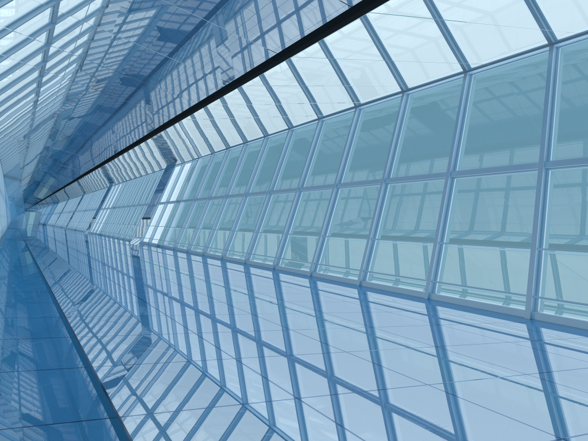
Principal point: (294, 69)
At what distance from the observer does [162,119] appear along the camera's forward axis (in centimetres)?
1289

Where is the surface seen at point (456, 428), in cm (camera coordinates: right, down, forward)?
(84, 187, 252)

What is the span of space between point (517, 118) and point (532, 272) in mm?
54565

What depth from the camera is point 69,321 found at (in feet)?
15.1

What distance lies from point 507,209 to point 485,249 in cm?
544

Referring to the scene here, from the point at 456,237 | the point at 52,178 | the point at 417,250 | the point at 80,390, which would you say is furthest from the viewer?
the point at 456,237

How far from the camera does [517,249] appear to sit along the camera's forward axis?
2039 inches

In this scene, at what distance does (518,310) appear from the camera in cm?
702

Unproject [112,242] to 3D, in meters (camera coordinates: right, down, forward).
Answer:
(-9.72, 9.25, 25.99)

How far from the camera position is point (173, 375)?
10.2 ft

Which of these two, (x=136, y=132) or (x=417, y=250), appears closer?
(x=136, y=132)

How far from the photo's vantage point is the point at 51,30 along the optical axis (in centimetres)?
890

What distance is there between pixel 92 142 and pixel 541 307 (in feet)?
168

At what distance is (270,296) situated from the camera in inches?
294

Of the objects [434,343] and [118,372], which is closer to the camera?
[118,372]

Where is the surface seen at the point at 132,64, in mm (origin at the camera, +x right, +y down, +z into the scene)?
(-3177, -87, 9555)

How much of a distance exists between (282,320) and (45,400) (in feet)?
10.7

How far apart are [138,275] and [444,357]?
22.2 ft

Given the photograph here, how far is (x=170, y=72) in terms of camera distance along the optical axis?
9.42 m

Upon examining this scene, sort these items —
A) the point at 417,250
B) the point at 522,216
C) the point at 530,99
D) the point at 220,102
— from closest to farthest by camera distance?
the point at 220,102 → the point at 417,250 → the point at 522,216 → the point at 530,99

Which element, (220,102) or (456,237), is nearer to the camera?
(220,102)

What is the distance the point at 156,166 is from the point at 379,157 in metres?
24.8

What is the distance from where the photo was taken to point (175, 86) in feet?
33.4
